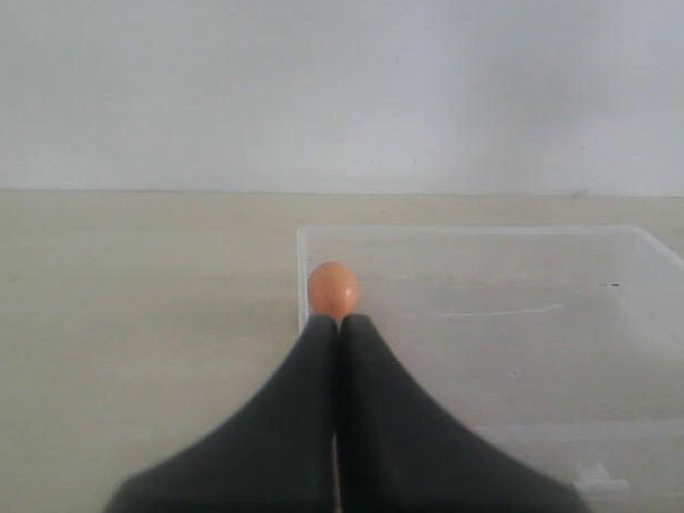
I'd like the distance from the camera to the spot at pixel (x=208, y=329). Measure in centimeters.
45.3 centimeters
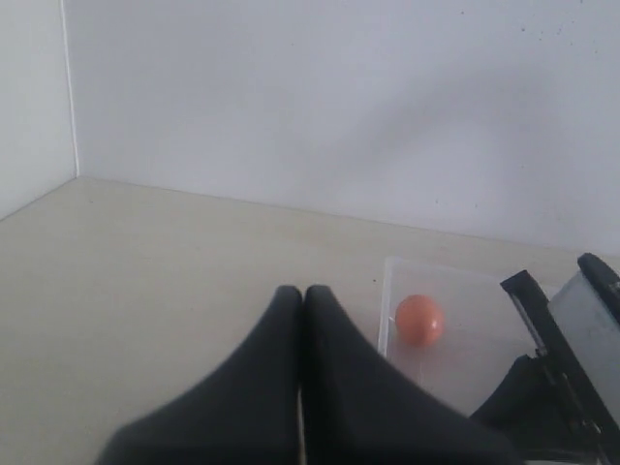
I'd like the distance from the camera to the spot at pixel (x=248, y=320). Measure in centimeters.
47.1 centimeters
